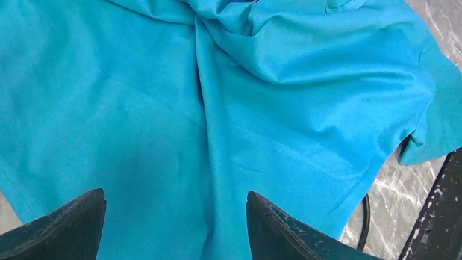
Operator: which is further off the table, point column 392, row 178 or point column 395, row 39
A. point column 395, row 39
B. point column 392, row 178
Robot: A. point column 395, row 39
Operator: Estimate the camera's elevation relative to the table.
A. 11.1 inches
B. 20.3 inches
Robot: A. 11.1 inches
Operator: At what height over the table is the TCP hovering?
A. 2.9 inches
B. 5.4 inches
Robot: B. 5.4 inches
